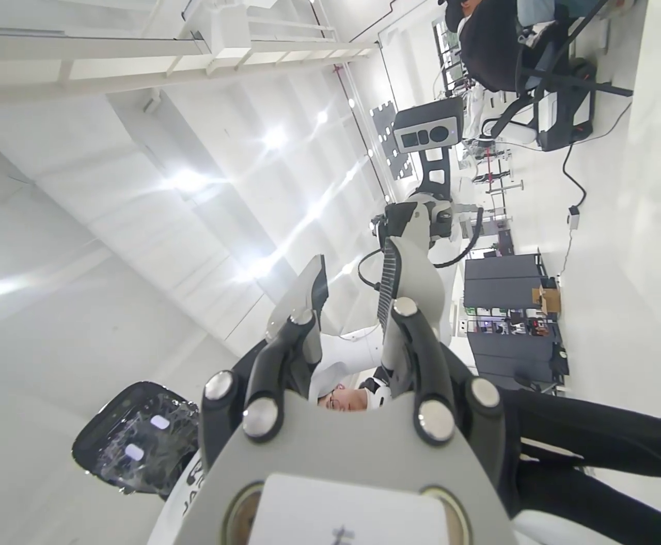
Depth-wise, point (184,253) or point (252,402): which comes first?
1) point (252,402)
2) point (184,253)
1)
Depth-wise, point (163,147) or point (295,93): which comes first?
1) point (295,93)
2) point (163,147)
2)
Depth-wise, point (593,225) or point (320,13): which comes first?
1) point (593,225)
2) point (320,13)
1)
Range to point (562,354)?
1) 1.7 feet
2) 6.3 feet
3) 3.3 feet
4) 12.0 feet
4)
